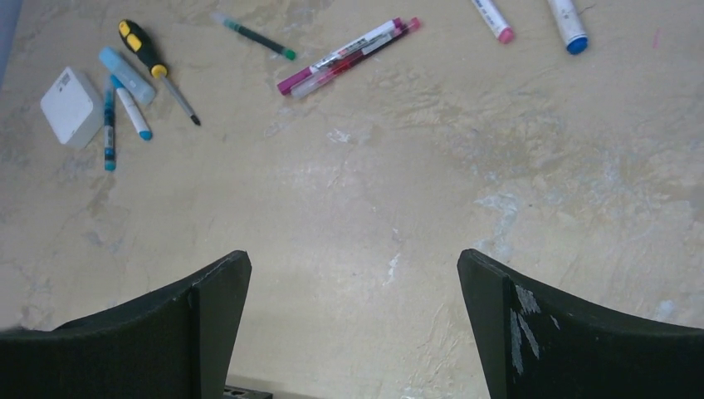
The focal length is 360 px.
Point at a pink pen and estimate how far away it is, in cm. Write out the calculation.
Position in the image: (389, 25)
Endpoints: (280, 90), (400, 20)
Size in the image = √((400 - 280)² + (90 - 20)²) = 139 px
True size ≈ 13.6 cm
Depth = focal length · true size / size in the image = 360 · 13.6 / 139 = 35.2 cm
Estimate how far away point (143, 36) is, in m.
0.453
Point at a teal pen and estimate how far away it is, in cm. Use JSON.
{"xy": [109, 129], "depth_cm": 46.1}
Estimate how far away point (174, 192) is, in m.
0.408
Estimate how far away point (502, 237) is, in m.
0.280
